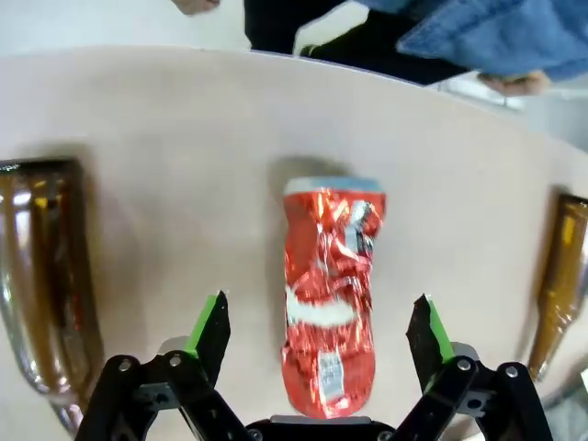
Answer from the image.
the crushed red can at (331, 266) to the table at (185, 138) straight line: 9.6 cm.
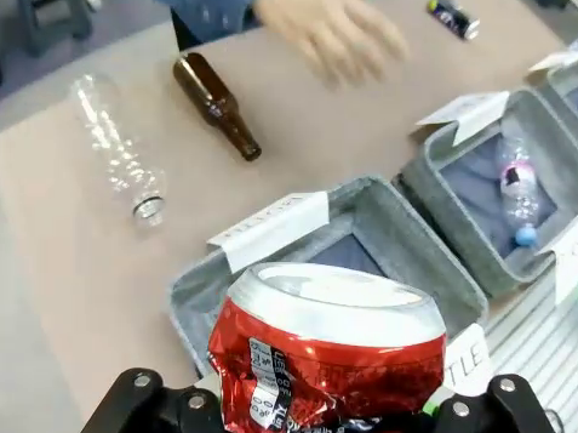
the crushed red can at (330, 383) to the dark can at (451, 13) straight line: 88.3 cm.
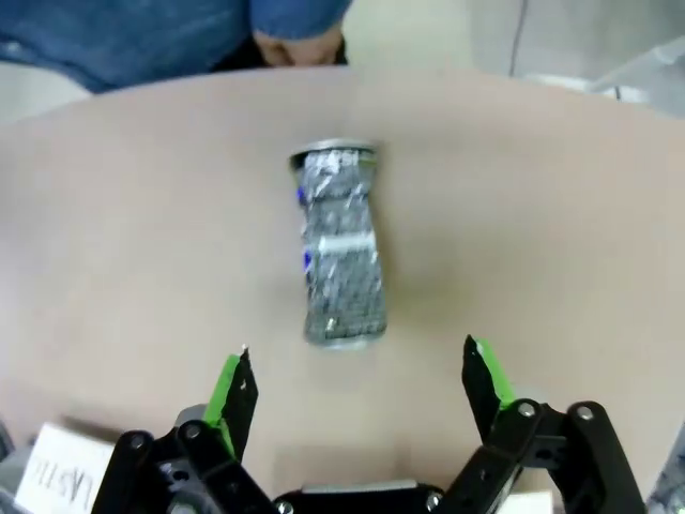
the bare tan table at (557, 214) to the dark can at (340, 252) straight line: 14.5 cm.
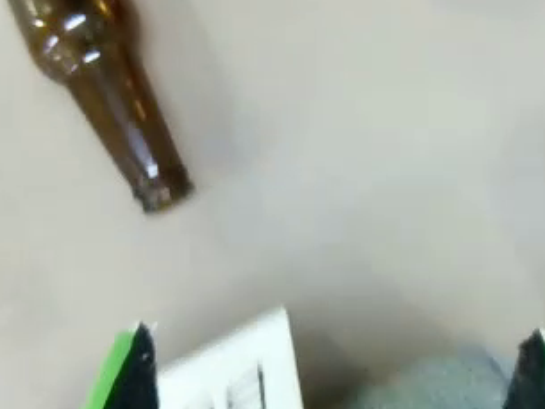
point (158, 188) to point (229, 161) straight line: 4.2 cm.
